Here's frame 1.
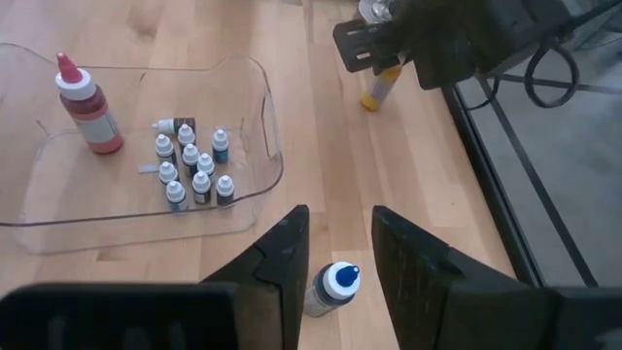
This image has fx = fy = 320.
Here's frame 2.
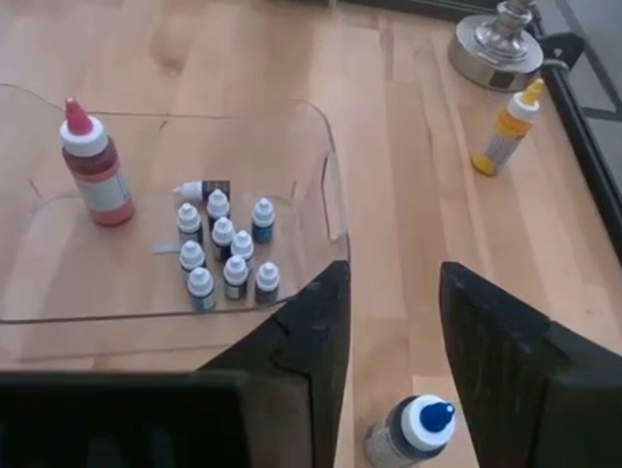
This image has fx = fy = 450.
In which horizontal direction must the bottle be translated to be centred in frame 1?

right

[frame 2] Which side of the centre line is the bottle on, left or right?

left

